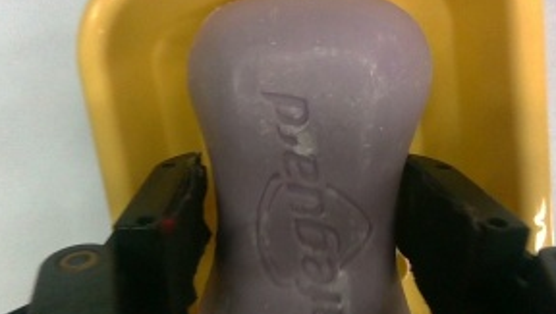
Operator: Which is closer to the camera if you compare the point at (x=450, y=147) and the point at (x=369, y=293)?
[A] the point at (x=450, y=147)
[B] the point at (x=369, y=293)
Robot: [B]
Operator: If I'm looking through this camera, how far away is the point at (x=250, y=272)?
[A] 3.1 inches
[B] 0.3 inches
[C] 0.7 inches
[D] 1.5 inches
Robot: [A]
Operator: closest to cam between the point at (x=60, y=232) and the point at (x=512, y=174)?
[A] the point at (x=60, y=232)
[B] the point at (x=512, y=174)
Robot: [B]
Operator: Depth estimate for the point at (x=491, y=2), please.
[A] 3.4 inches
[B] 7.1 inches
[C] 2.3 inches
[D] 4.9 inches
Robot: [A]
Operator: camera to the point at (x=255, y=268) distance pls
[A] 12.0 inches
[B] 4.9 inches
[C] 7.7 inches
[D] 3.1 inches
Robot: [D]
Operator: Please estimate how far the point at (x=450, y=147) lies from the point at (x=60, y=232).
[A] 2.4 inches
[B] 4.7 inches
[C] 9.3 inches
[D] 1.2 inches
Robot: [B]
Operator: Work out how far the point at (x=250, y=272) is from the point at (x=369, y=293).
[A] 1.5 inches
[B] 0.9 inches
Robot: [B]
